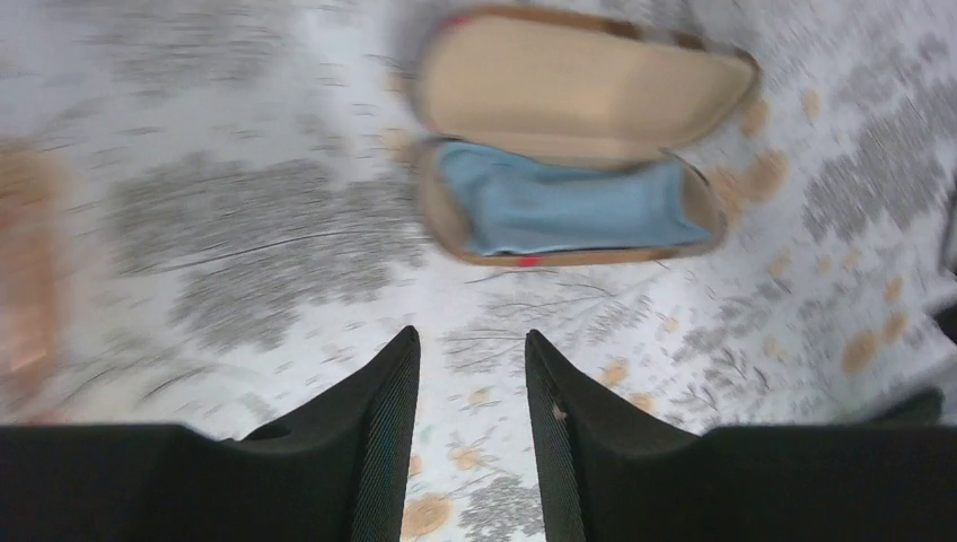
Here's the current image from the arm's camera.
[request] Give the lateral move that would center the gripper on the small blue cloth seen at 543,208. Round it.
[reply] Approximately 3 cm right.
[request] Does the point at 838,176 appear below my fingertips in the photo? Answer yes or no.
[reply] No.
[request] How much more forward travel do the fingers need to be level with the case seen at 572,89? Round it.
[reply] I'd say 13 cm.
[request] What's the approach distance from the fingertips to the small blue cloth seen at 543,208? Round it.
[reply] 8 cm from the fingertips.
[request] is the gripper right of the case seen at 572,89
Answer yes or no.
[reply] No.
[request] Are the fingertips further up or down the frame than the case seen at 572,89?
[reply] In the frame, the fingertips appear further down.
